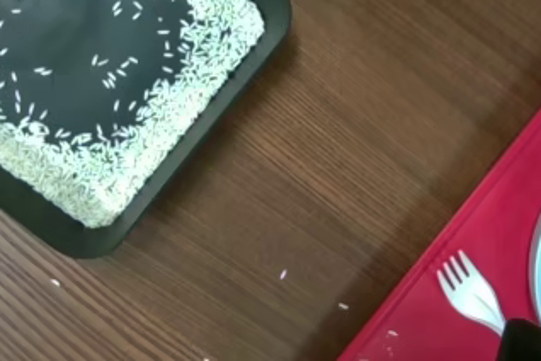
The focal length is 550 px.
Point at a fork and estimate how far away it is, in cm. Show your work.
Position in the image: (468, 293)
Edge pixels: (456, 311), (489, 284)
Apparent size = sqrt((489 - 456)**2 + (311 - 284)**2) = 43 px
Real size ~ 2.7 cm
Depth = focal length * real size / apparent size = 550 * 2.7 / 43 = 34.5 cm
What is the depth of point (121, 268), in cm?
33.7
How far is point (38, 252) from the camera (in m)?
0.33
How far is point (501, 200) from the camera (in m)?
0.35
